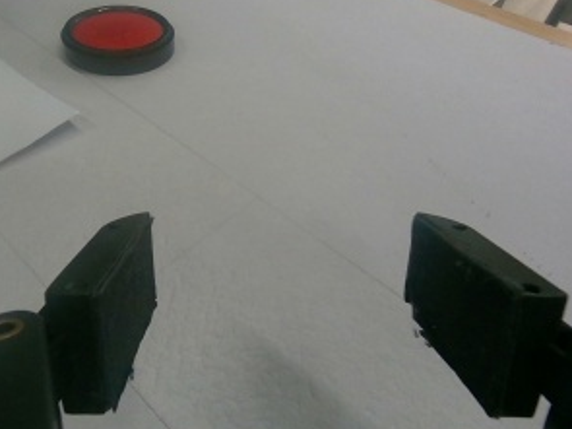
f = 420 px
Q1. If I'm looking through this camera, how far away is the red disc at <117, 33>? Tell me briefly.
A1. 250 millimetres, roughly.

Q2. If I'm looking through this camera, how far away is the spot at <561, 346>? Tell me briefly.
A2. 70 millimetres, roughly.

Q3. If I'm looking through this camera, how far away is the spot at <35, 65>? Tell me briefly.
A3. 238 millimetres, roughly.

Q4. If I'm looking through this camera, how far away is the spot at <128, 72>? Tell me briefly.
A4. 242 millimetres, roughly.

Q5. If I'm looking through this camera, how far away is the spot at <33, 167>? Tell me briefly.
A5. 183 millimetres, roughly.

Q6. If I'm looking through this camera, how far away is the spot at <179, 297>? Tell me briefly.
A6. 151 millimetres, roughly.

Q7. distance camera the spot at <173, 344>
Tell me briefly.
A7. I'd estimate 138 millimetres.

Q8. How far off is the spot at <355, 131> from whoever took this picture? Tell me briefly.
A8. Its depth is about 235 millimetres.

